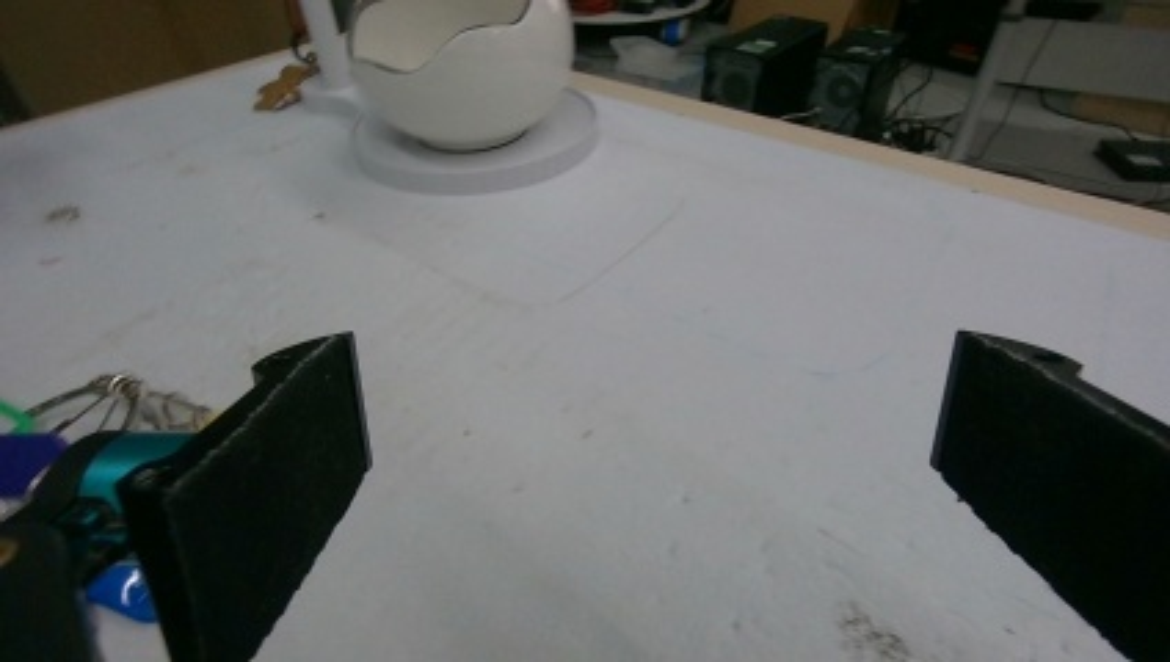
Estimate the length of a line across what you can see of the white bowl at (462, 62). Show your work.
Actual span ~ 12.2 cm
Opposite edges: (354, 75), (567, 75)
Span in pixels = 567 - 354 = 213 px
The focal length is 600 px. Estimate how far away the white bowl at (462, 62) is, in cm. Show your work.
Distance = focal length * actual span / span in pixels = 600 * 12.2 / 213 = 34.4 cm
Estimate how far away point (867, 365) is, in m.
0.24
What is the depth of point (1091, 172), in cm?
172.7
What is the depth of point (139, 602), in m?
0.17
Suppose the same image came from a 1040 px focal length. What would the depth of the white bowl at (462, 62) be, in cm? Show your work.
Distance = focal length * actual span / span in pixels = 1040 * 12.2 / 213 = 59.6 cm
